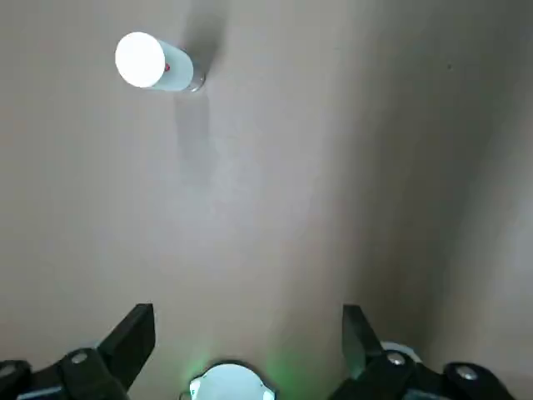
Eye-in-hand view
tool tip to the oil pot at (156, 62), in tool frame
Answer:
left: 12.5 cm / up: 18.5 cm / forward: 23.8 cm
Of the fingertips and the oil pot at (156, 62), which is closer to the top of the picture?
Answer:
the oil pot at (156, 62)
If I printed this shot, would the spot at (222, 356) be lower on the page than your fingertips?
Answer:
yes
